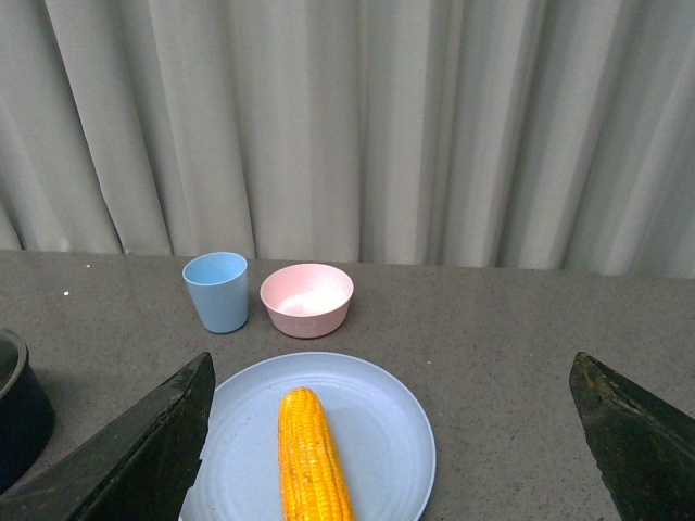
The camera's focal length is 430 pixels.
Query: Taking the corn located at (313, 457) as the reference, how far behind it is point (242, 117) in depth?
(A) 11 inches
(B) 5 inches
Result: A
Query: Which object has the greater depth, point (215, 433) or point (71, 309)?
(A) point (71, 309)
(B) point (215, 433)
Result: A
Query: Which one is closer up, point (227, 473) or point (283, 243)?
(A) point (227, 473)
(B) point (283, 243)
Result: A
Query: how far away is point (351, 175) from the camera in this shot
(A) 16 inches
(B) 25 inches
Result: B
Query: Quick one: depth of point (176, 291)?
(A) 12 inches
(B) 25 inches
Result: B
